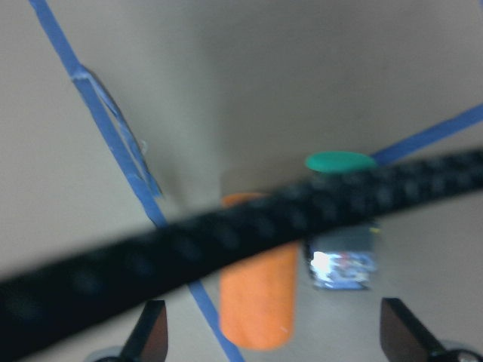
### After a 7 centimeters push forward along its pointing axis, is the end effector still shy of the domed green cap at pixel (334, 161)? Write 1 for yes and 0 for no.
0

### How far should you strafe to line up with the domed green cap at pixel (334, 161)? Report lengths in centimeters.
right by 3.9 centimeters

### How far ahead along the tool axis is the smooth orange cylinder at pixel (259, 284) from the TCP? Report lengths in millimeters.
37 millimeters

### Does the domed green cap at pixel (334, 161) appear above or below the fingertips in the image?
above

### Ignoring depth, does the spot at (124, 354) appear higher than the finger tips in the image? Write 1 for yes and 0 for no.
0

